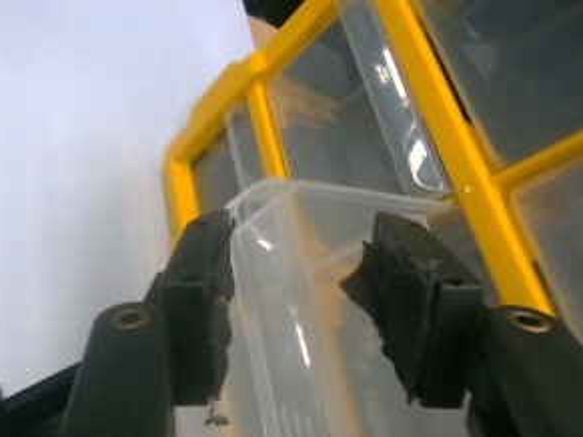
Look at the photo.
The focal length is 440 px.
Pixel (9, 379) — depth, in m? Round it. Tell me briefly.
Pixel (9, 379) is at a depth of 0.21 meters.

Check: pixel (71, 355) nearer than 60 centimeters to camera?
Yep

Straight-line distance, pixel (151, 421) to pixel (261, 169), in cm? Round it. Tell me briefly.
The real-world distance between pixel (151, 421) and pixel (261, 169) is approximately 21 centimeters.

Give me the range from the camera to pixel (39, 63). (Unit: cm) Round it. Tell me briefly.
Along the camera's viewing axis, pixel (39, 63) is 31 centimeters out.

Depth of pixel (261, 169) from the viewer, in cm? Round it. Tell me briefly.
The z-distance from the camera to pixel (261, 169) is 25 centimeters.

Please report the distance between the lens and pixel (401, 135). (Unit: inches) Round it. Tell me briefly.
The depth of pixel (401, 135) is 7 inches.

